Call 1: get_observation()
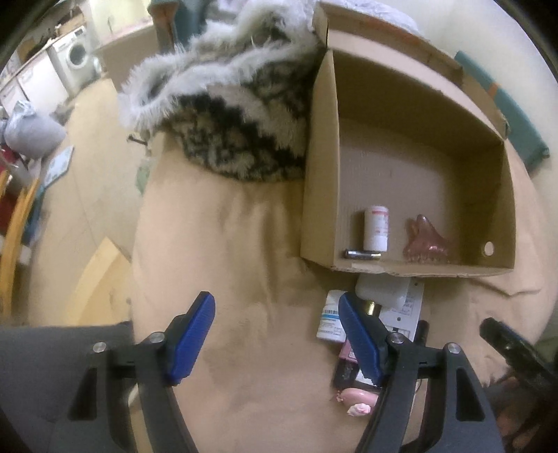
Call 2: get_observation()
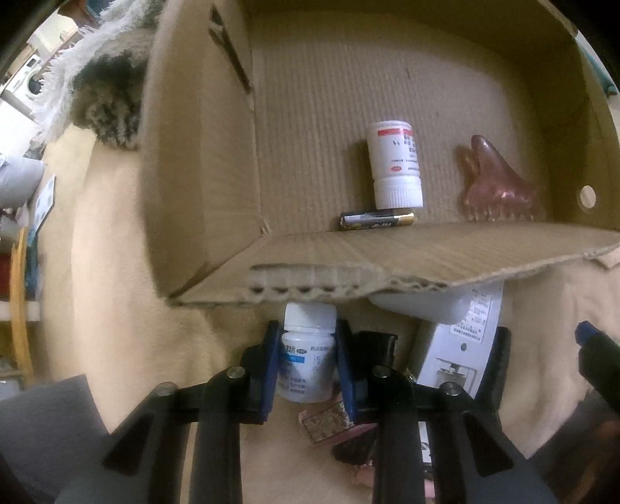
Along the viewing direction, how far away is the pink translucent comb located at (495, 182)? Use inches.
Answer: 4.8
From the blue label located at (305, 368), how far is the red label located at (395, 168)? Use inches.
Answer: 4.1
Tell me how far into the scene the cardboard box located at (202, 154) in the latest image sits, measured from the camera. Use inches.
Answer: 2.0
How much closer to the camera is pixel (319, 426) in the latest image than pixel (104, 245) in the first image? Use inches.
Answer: 16.2
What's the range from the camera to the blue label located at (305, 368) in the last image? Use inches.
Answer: 3.9
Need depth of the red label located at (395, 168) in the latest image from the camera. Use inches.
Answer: 4.2
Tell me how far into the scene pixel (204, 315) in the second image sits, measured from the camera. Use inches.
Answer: 4.7
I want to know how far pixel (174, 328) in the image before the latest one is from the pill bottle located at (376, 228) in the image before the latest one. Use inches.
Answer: 7.9
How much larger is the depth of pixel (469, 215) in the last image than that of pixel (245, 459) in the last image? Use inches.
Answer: 0.9
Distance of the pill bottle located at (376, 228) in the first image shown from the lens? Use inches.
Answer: 8.1
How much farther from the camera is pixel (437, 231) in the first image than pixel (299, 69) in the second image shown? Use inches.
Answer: 4.7
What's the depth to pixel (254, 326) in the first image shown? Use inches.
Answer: 7.2
